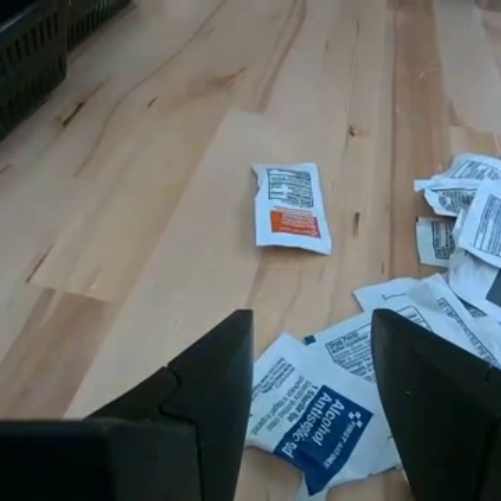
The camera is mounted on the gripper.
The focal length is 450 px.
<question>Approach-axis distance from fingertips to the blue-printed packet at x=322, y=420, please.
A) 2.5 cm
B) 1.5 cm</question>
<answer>B)</answer>
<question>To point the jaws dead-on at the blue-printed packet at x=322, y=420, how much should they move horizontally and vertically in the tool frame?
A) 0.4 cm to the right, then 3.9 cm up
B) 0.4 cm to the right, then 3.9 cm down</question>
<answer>B)</answer>
